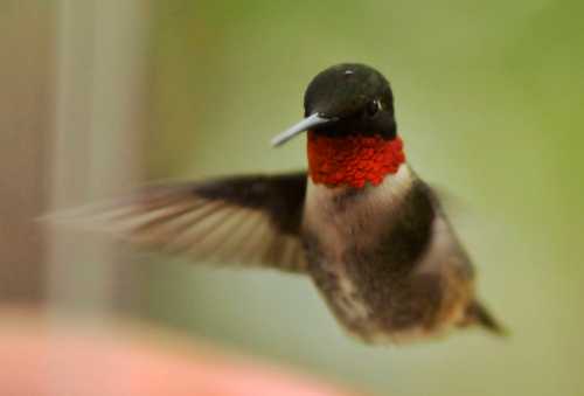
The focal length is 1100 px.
The distance from the camera to point (89, 82) is 23.1cm.
From where the picture was taken, the hovering bird is about 18.5cm away.
Between point (211, 92) and the hovering bird @ (328, 217), the distance is 6.3cm.
Seen from the camera, point (65, 85) lies at a depth of 21.7cm.
The distance between the lens and point (211, 92) is 23.8cm.
